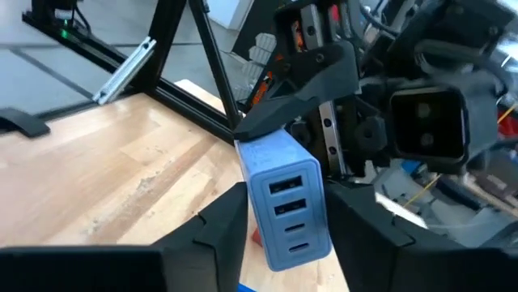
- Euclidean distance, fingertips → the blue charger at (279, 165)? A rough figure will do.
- I'd put it at 2 cm.
